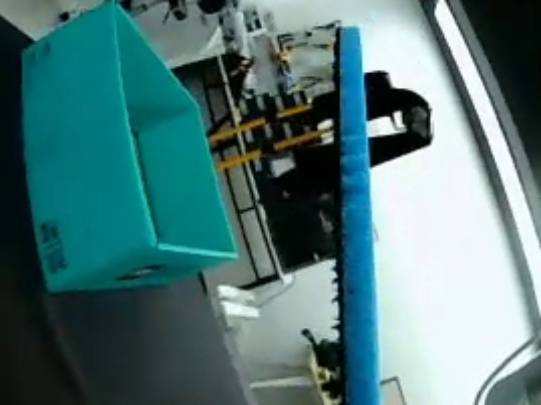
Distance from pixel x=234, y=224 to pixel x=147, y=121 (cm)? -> approximately 256.2 centimetres
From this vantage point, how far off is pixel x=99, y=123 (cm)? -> approximately 40.8 centimetres
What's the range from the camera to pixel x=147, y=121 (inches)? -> approximately 30.2 inches
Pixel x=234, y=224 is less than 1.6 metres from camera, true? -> no
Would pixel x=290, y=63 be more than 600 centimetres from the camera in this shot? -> no
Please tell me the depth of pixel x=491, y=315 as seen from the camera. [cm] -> approximately 291.3 centimetres
